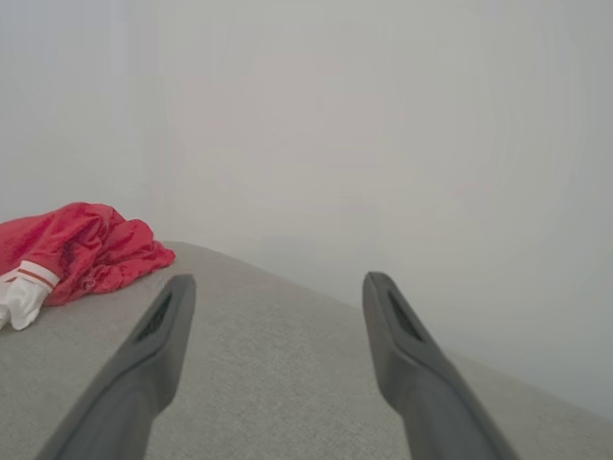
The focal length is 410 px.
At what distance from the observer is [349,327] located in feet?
1.461

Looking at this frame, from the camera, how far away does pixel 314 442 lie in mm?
298

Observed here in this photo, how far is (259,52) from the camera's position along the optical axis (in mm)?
640

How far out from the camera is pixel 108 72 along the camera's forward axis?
911 mm

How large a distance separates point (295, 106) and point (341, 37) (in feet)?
0.396

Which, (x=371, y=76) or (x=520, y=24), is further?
(x=371, y=76)

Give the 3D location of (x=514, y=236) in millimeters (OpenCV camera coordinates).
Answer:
(239, 7, 499)

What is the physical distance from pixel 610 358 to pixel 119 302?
542 millimetres

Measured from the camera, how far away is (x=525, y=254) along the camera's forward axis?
497 millimetres

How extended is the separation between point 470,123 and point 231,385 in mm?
386

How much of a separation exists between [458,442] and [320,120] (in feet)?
1.882

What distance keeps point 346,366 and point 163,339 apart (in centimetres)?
31.8

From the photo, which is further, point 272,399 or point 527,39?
point 527,39

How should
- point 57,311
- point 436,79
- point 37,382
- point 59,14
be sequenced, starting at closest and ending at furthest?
point 37,382, point 57,311, point 436,79, point 59,14

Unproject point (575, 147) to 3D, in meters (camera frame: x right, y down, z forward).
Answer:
(0.276, -0.086, 0.442)

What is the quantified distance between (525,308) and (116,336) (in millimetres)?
459

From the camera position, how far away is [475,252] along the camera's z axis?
530 mm

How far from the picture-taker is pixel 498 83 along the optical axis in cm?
46.6

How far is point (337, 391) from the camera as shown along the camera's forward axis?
35.0 centimetres

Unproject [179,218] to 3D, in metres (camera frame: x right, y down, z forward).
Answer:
(-0.276, -0.024, 0.877)

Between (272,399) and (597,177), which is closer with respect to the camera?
(272,399)

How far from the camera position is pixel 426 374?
0.078 metres

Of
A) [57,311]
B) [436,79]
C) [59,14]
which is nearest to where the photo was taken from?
[57,311]
